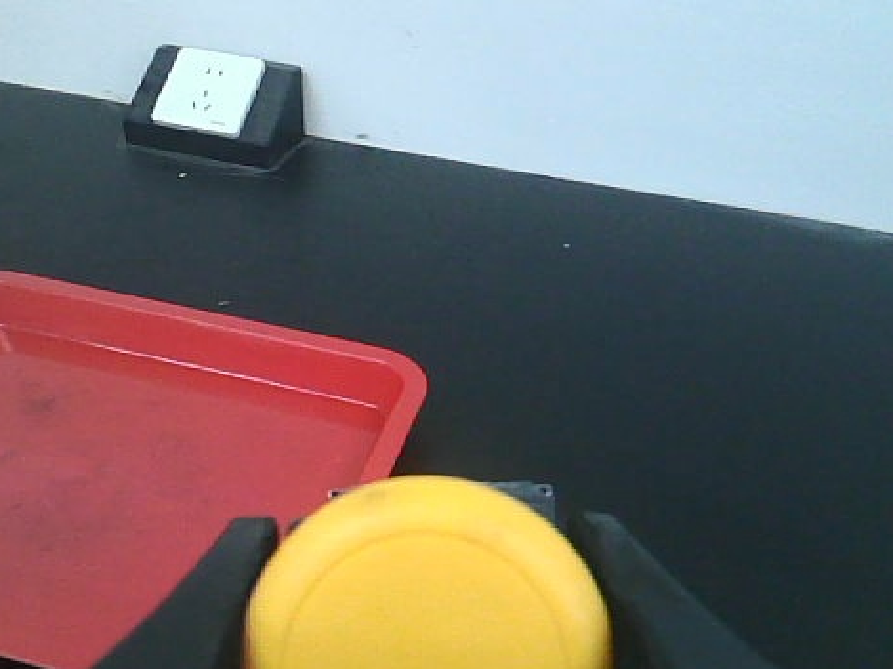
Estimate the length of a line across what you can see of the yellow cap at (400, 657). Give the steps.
Real size ≈ 3.4 cm
Edge pixels: (247, 657), (609, 657)
Apparent size = 609 - 247 = 362 px
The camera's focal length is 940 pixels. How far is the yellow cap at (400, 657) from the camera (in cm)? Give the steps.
Distance from the camera = focal length × real size / apparent size = 940 × 3.4 / 362 = 8.8 cm
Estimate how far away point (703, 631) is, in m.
0.087
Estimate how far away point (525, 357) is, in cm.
64.1
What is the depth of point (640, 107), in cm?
82.2
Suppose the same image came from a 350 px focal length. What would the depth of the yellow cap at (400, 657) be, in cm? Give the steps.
Distance from the camera = focal length × real size / apparent size = 350 × 3.4 / 362 = 3.3 cm
